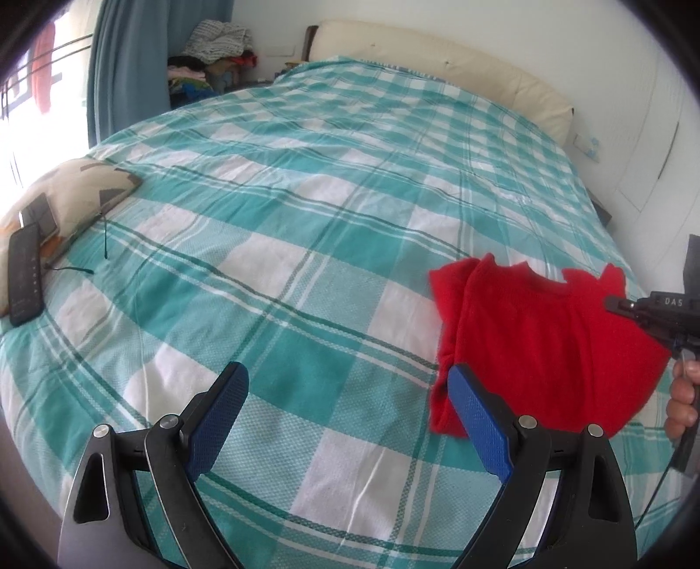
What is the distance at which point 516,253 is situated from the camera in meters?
0.376

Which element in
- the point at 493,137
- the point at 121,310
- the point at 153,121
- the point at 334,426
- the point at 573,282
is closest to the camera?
the point at 334,426

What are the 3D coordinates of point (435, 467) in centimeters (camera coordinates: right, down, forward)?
(7.2, 14.3, 17.6)

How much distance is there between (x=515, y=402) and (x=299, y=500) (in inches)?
8.30

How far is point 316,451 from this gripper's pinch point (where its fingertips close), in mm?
97

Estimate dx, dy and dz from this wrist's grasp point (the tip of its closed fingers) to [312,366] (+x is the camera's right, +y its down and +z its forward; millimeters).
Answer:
(-29, 29, 91)

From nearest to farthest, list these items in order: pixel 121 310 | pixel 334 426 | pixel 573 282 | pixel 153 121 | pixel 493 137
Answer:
pixel 334 426, pixel 121 310, pixel 573 282, pixel 153 121, pixel 493 137

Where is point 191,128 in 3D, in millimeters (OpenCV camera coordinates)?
(-410, -429, 534)

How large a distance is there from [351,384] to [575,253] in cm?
58.0

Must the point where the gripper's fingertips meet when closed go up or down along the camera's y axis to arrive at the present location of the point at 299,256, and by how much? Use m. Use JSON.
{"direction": "up", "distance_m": 0.073}

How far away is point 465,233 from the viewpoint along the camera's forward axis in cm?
37.7

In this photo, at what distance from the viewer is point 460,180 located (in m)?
0.528

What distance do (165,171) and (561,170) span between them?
151.8 cm

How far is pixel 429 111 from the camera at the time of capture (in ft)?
3.213

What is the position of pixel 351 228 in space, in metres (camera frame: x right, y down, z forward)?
(0.007, -0.080, 0.341)

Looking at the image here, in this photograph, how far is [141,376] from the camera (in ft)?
0.594

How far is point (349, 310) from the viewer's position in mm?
267

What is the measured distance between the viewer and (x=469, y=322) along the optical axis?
0.865ft

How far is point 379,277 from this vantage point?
296 mm

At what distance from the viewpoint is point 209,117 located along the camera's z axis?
63.6 centimetres

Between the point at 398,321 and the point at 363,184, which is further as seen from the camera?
the point at 363,184

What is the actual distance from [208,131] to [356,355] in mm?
662

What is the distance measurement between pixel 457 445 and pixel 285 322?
192mm

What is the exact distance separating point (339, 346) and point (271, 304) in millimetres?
78

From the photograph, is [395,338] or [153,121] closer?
[395,338]

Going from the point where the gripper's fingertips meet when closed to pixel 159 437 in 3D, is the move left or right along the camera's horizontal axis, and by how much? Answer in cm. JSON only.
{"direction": "left", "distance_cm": 5.7}
